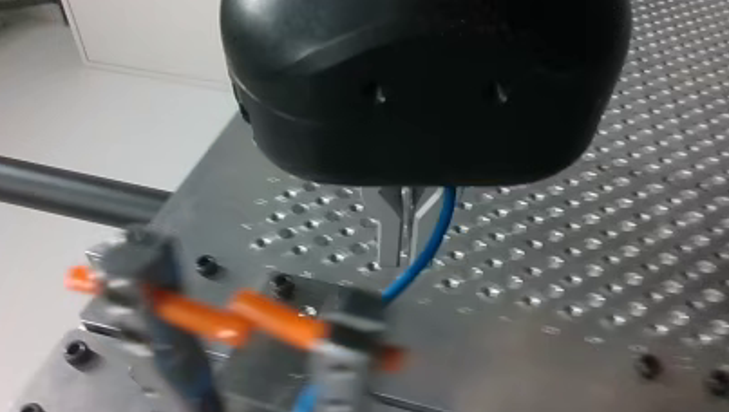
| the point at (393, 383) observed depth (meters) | 0.236 |
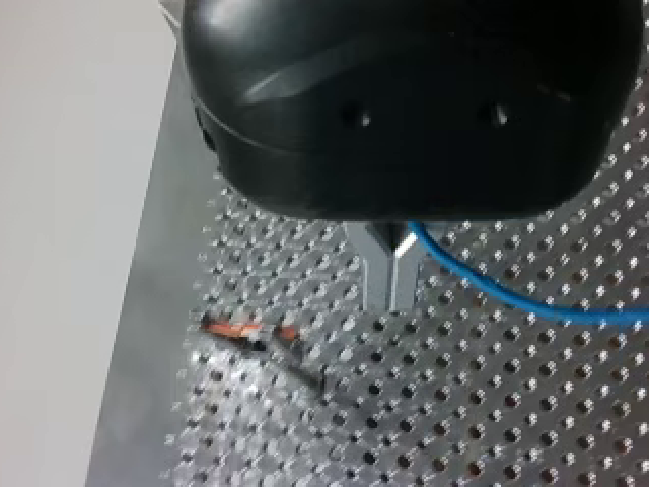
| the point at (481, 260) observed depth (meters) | 0.387 |
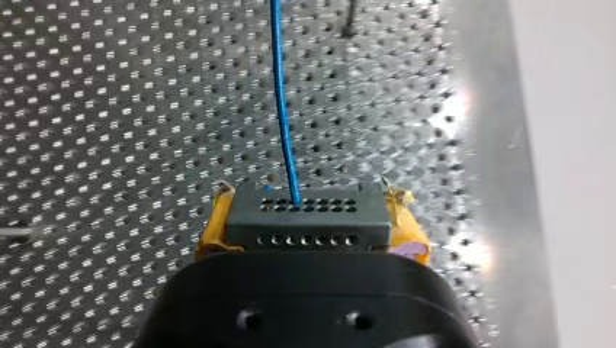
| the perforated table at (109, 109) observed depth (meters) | 0.381 |
